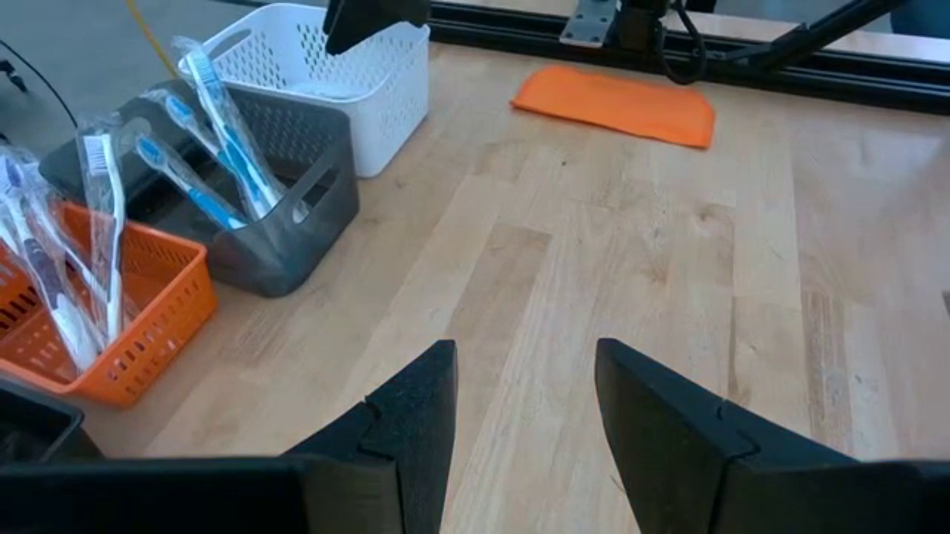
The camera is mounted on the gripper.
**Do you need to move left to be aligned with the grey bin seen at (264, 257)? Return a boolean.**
True

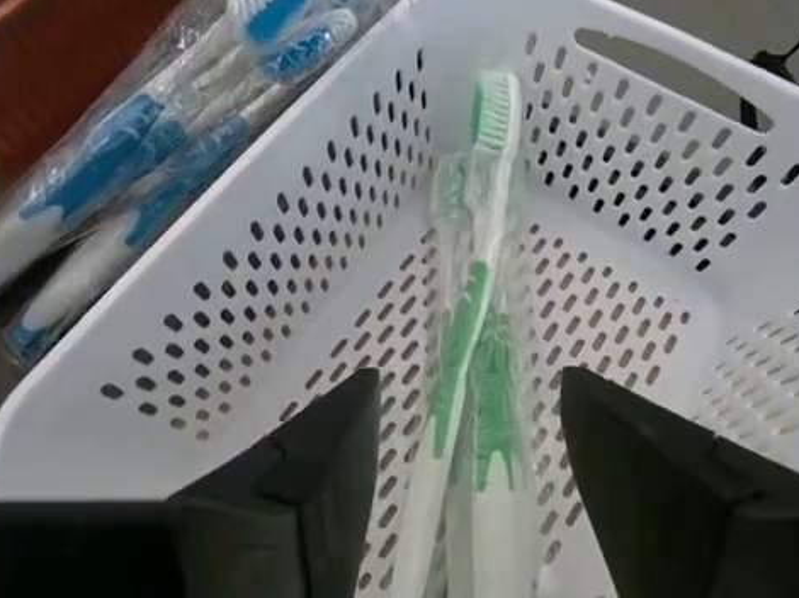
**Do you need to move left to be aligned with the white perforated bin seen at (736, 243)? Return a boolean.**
False

